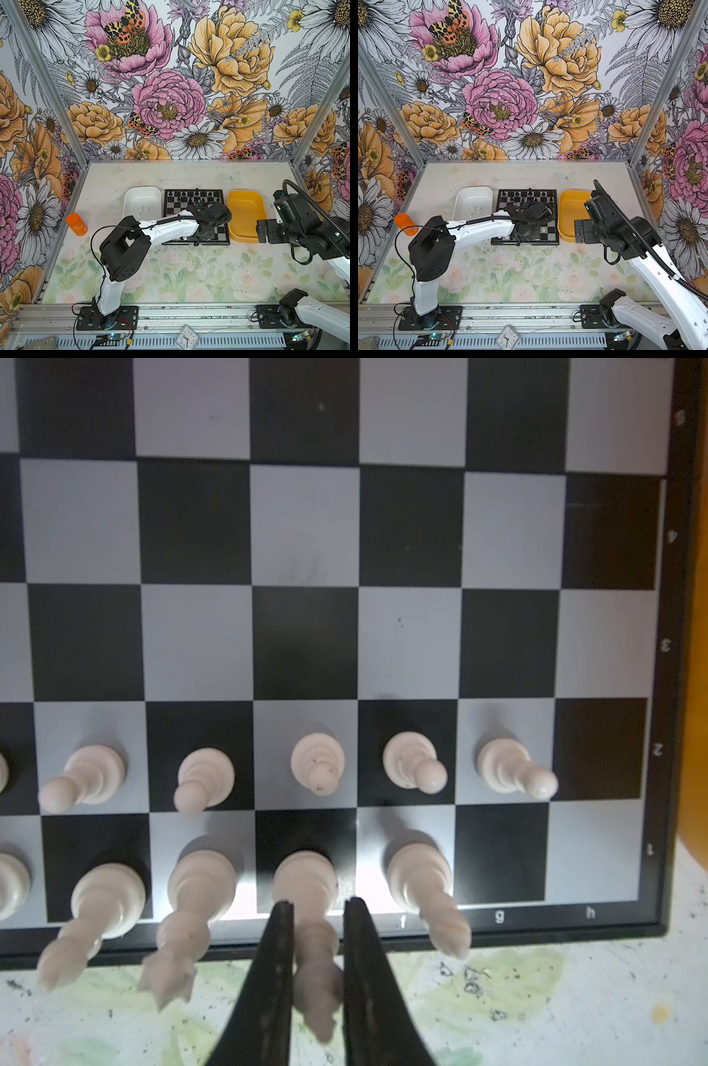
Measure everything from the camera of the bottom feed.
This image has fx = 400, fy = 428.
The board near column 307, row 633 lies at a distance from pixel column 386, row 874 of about 0.073 m.
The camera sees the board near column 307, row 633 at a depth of 0.118 m.
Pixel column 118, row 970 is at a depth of 0.138 m.
